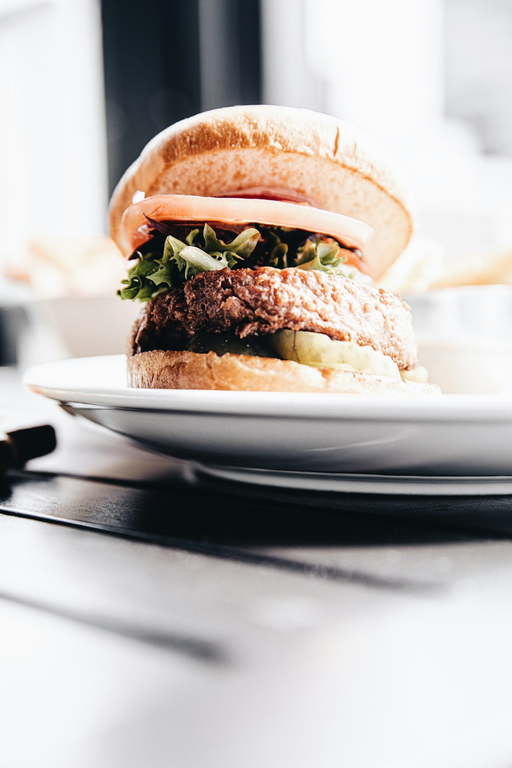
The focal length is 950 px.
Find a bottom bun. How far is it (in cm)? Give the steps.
Location: (256, 375)
Opposite edges: (127, 365), (438, 388)
Apparent span = sqrt((438 - 127)^2 + (388 - 365)^2) = 312 px
Real span ≈ 10.4 cm
Distance from the camera = focal length * real span / apparent span = 950 * 10.4 / 312 = 31.7 cm
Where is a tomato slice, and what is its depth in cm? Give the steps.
Location: (243, 215)
Opposite edges: (126, 210), (370, 227)
Apparent span = sqrt((370 - 126)^2 + (227 - 210)^2) = 245 px
Real span ≈ 8.5 cm
Distance from the camera = focal length * real span / apparent span = 950 * 8.5 / 245 = 33.0 cm
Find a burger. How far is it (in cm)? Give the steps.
Location: (265, 258)
Opposite edges: (141, 154), (433, 391)
Apparent span = sqrt((433 - 141)^2 + (391 - 154)^2) = 376 px
Real span ≈ 13.3 cm
Distance from the camera = focal length * real span / apparent span = 950 * 13.3 / 376 = 33.6 cm
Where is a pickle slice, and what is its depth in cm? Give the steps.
Location: (332, 353)
Opposite edges: (267, 338), (398, 368)
Apparent span = sqrt((398 - 267)^2 + (368 - 338)^2) = 134 px
Real span ≈ 4.5 cm
Distance from the camera = focal length * real span / apparent span = 950 * 4.5 / 134 = 31.9 cm
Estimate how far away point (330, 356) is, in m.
0.32
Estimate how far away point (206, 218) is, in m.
0.33
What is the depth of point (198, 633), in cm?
20.1
